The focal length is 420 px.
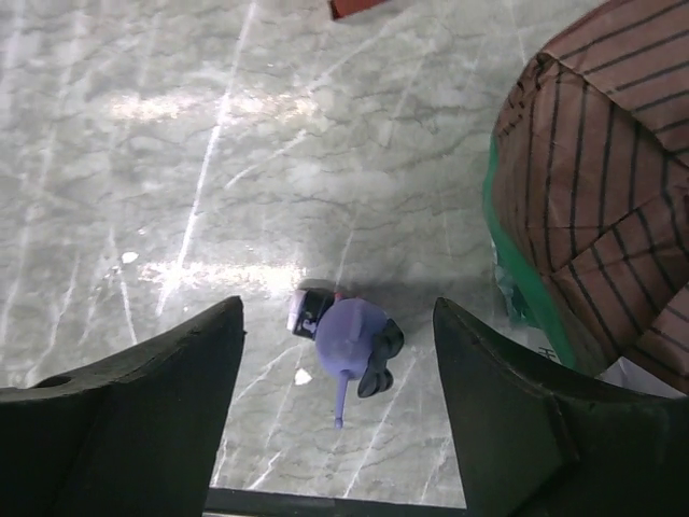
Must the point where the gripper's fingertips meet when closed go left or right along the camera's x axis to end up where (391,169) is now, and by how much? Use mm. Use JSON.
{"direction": "right", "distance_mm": 23}

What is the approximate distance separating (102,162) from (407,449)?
0.689 feet

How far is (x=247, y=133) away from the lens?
0.193 meters

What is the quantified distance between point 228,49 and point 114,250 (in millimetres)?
114

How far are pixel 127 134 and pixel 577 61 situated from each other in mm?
193

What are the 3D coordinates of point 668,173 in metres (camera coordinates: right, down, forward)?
(0.057, -0.015, 0.076)

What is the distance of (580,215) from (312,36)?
0.476 feet

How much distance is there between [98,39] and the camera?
0.191m

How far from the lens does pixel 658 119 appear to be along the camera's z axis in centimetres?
7.5

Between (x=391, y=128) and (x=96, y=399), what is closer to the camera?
(x=96, y=399)

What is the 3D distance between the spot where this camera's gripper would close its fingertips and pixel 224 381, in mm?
44

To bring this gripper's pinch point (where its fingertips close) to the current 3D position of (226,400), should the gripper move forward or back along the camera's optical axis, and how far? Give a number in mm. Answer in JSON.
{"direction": "back", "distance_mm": 21}

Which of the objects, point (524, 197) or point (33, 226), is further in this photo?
point (33, 226)

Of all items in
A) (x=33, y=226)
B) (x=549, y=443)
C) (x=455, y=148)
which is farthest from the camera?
(x=33, y=226)

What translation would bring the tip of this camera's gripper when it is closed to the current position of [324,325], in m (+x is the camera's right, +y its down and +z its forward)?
(-0.006, 0.010, 0.027)

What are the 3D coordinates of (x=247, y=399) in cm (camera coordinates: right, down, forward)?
(-5.6, 7.5, 22.3)

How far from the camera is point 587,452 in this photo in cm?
5.3

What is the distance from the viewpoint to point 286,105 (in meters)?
0.188

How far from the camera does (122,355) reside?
92 mm

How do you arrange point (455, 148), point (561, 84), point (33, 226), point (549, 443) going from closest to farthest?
point (549, 443)
point (561, 84)
point (455, 148)
point (33, 226)

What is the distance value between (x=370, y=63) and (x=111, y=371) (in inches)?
6.06

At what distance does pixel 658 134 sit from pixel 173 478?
0.392 ft

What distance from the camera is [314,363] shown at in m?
0.214

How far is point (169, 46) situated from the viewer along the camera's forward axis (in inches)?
7.40

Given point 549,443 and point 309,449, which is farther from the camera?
point 309,449

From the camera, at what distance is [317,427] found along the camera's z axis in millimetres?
222

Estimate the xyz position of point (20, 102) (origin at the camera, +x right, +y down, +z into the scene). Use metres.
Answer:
(-0.160, -0.074, 0.201)
